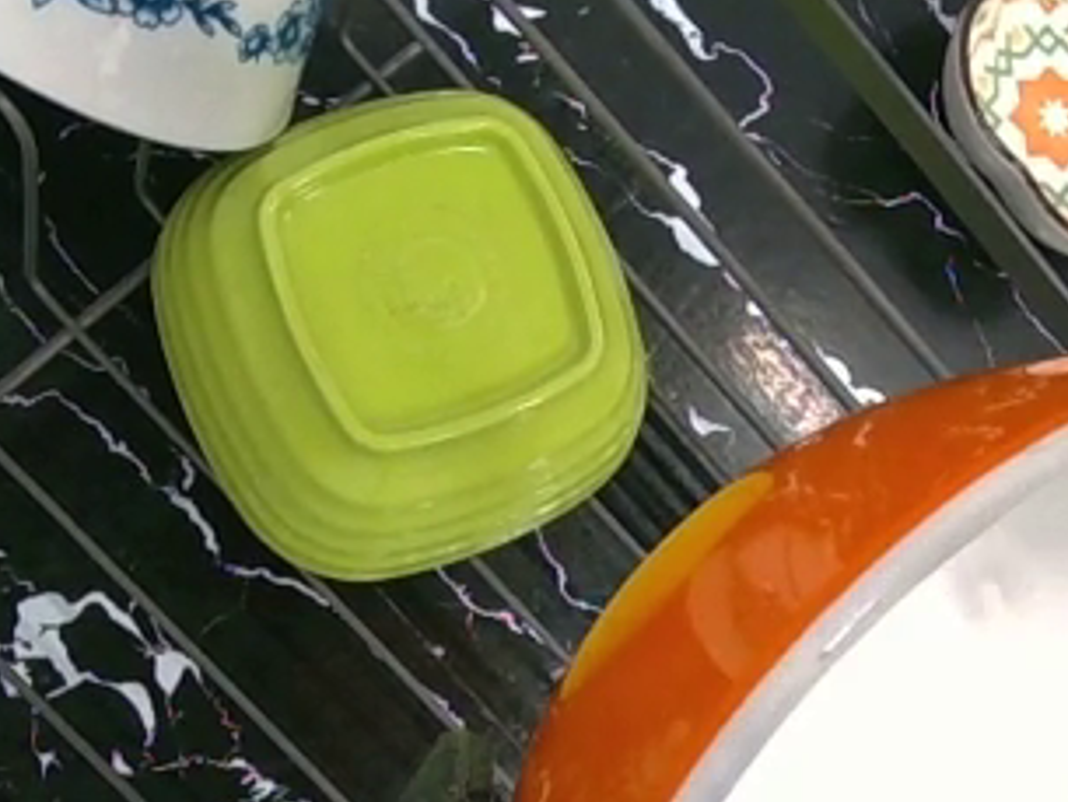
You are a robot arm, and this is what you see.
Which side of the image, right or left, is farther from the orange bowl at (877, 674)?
left
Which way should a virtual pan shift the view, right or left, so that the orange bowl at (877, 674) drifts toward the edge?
left
